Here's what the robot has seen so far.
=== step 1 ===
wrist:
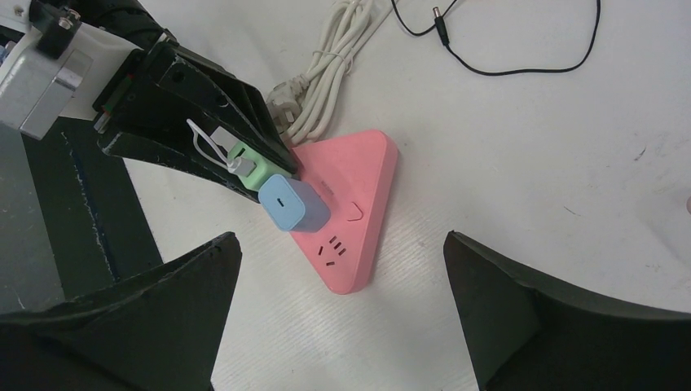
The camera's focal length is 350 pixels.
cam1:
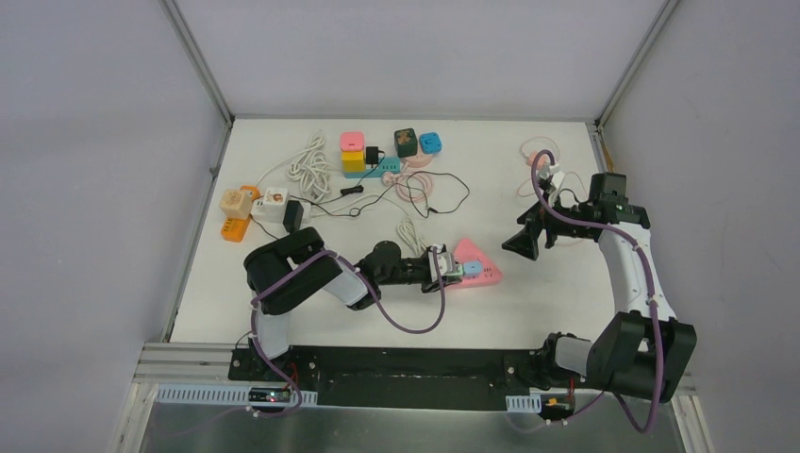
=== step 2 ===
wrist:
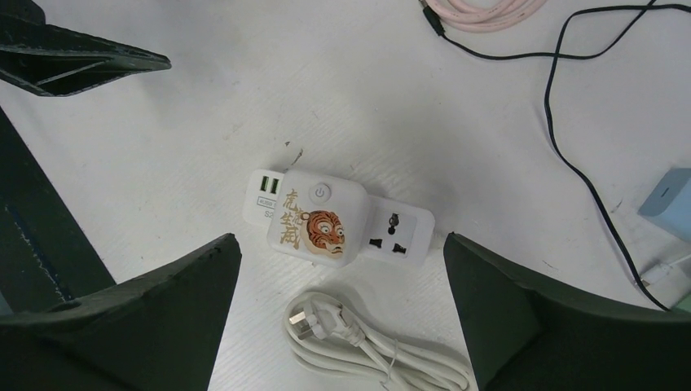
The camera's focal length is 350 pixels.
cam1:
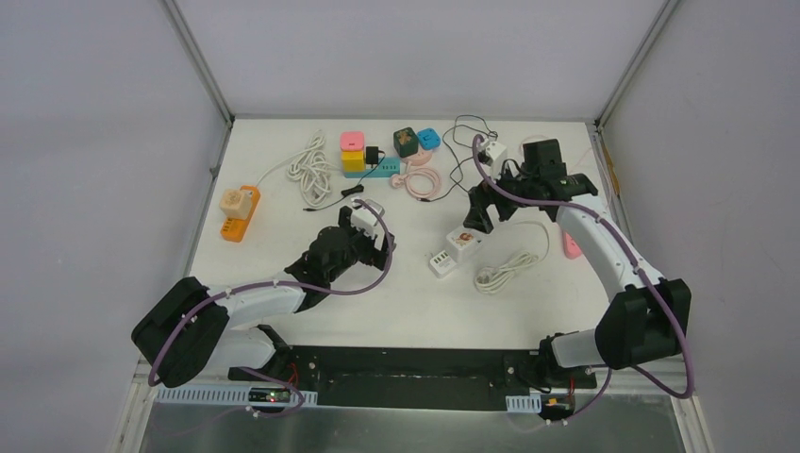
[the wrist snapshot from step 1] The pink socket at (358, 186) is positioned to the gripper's right.
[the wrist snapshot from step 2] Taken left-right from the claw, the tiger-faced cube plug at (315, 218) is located 0.6 inches left.
